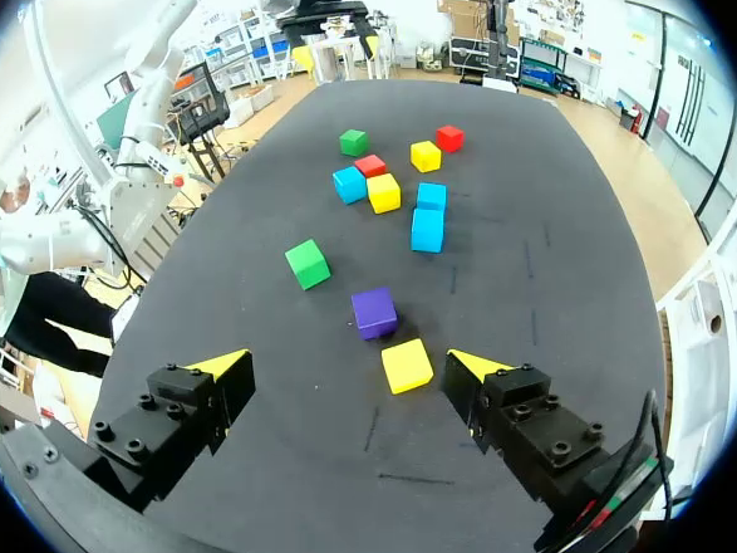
How far from the camera would you say the lone yellow cube at x=407, y=366 is?
17.5 cm
For this image, determine the depth of the purple cube at x=376, y=311.
20.1 cm
How much is the distance from the spot at pixel x=153, y=166 to the spot at pixel x=554, y=106?
103.0 cm
in the picture how much farther away the spot at pixel x=204, y=171 is than the spot at pixel x=554, y=106
95.6 cm
Which one is closer up, the spot at pixel x=173, y=216 or the spot at pixel x=300, y=417?
The spot at pixel x=300, y=417
From the camera's point of view, which is nearer: the spot at pixel x=394, y=68 or the spot at pixel x=404, y=240?
The spot at pixel x=404, y=240
